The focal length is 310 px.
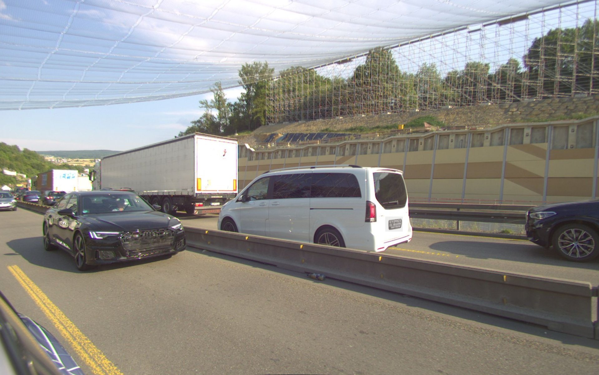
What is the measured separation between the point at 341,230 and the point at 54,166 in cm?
4399

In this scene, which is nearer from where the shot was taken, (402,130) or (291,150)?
(402,130)

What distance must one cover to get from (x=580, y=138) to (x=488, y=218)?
45.5 m

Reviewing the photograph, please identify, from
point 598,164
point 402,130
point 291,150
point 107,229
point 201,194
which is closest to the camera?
point 107,229

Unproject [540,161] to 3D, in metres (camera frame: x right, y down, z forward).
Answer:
(33.81, -3.29, 42.88)

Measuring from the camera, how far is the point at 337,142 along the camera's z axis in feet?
223

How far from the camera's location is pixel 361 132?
7660cm

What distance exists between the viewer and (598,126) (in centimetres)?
3981

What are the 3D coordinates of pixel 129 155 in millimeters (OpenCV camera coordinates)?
(-10767, -1964, 20218)

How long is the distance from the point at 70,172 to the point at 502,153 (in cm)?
5939

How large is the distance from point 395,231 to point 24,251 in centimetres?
879

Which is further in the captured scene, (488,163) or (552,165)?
(488,163)

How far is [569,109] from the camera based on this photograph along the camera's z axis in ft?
179

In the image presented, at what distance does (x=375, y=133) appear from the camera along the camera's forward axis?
61476mm

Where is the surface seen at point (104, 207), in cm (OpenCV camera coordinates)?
(-523, 55, 857)

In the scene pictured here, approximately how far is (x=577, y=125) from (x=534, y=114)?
18455 millimetres

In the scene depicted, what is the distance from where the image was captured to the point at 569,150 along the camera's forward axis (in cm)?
4112

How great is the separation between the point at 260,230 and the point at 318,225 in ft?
5.64

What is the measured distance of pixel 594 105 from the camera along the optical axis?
52.4 m

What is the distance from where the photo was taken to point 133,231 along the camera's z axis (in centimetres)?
696

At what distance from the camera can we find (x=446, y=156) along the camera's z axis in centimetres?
5078

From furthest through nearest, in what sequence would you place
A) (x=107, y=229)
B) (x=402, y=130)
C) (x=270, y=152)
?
(x=270, y=152) → (x=402, y=130) → (x=107, y=229)

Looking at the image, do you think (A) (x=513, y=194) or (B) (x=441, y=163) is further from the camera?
(B) (x=441, y=163)
